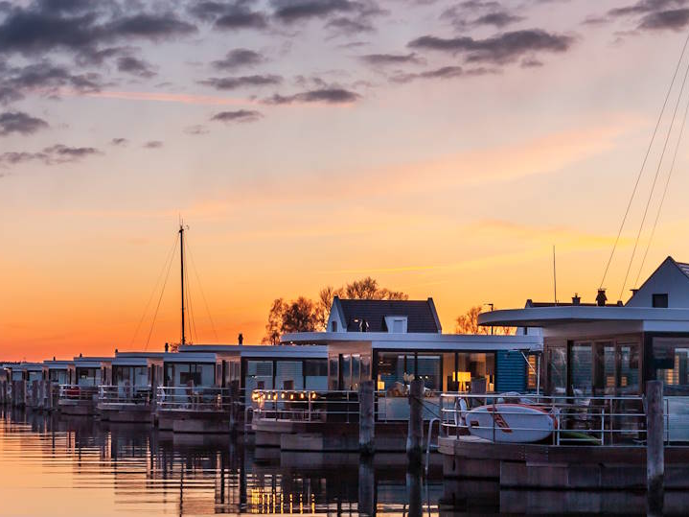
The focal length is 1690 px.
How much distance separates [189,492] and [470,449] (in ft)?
15.5

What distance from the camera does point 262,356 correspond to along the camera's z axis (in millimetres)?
53289

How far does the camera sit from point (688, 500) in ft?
87.5

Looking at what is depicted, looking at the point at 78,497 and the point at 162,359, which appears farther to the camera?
the point at 162,359

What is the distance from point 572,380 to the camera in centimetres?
3007

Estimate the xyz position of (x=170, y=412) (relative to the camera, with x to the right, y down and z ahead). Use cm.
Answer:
(-542, 481, 5241)

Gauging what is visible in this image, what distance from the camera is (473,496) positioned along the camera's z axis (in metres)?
26.9

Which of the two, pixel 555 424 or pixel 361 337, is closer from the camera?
pixel 555 424

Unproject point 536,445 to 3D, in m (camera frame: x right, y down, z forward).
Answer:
(3.02, 2.97, 27.38)

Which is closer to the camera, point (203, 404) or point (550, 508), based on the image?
point (550, 508)

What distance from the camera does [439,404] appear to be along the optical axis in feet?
118

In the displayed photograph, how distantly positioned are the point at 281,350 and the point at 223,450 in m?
12.1

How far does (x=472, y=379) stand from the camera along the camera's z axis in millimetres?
43117

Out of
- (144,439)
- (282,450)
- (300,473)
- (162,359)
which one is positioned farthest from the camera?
(162,359)

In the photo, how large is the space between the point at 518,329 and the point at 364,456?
34933 millimetres

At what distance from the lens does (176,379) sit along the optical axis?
6329 centimetres

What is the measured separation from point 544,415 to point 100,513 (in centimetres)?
764

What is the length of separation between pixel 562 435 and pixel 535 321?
193 cm

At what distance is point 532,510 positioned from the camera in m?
24.7

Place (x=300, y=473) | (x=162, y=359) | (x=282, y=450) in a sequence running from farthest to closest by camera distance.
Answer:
(x=162, y=359), (x=282, y=450), (x=300, y=473)

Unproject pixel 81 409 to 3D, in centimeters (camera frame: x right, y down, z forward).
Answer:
(-1122, 646, 7170)

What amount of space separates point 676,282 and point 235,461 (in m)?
36.2

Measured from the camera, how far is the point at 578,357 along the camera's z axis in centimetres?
3007
